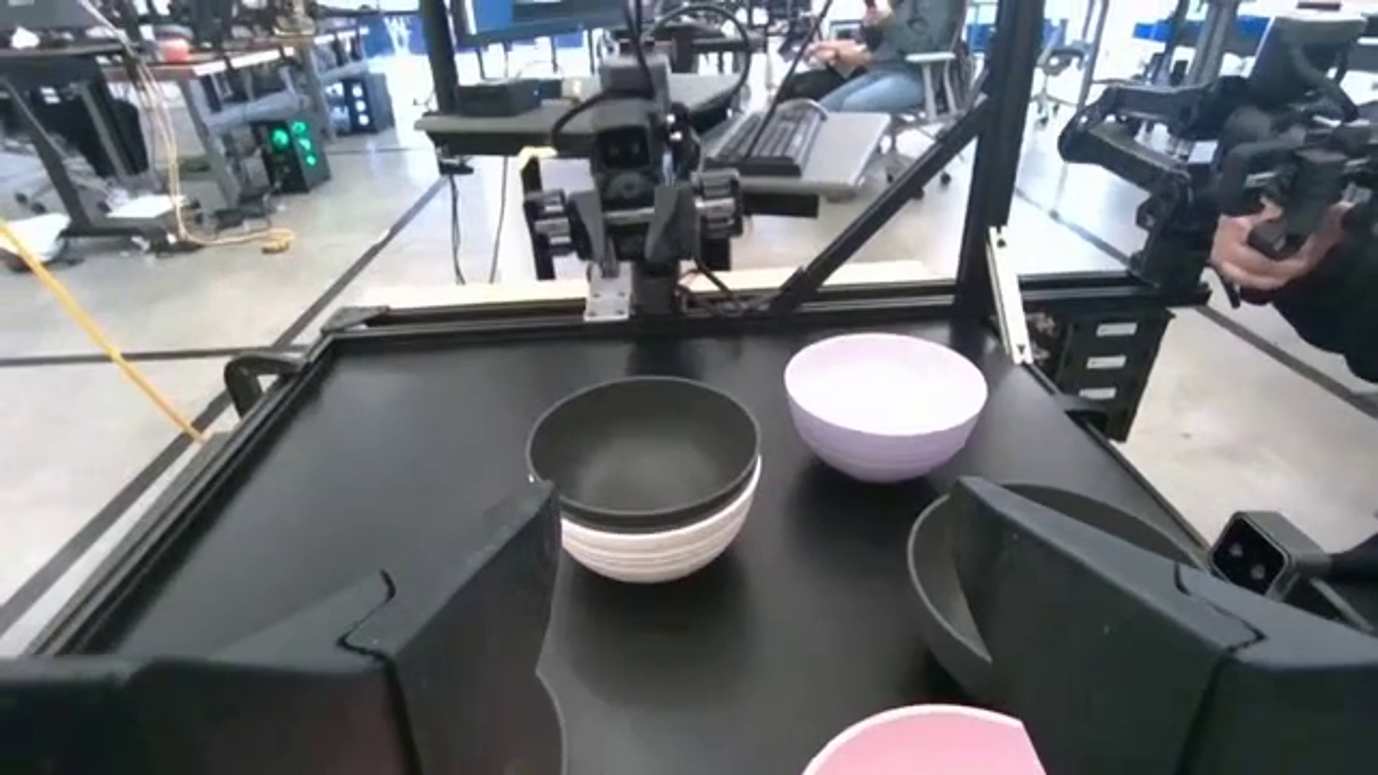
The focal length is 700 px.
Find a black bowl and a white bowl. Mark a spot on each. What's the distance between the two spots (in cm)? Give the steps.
Black bowl: pixel (642, 448), depth ~ 51.3 cm
White bowl: pixel (642, 558), depth ~ 40.5 cm
Difference in the image plane ~ 5.6 cm
Depth difference = 51.3 - 40.5 = 10.8 cm
Distance = sqrt(difference in the image plane**2 + depth difference**2) = sqrt(5.6**2 + 10.8**2) = 12.2 cm
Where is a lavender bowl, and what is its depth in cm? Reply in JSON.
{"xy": [888, 390], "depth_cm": 59.6}
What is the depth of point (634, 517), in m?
0.388
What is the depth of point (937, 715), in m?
0.295
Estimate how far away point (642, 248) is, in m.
0.611
